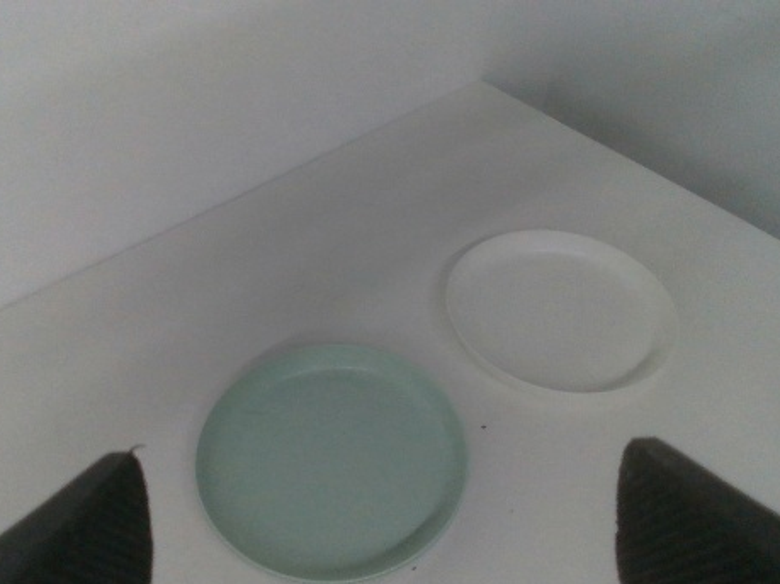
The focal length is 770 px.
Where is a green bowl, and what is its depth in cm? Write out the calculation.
Position in the image: (330, 459)
Opposite edges: (196, 462), (466, 462)
Size in the image = 466 − 196 = 270 px
True size ≈ 18.7 cm
Distance = focal length × true size / size in the image = 770 × 18.7 / 270 = 53.3 cm
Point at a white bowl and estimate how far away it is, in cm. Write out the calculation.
Position in the image: (558, 309)
Opposite edges: (447, 278), (671, 342)
Size in the image = √((671 − 447)² + (342 − 278)²) = 233 px
True size ≈ 18.7 cm
Distance = focal length × true size / size in the image = 770 × 18.7 / 233 = 61.8 cm
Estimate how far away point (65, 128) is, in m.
0.598
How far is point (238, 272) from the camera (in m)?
0.681
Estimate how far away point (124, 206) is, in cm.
68.0
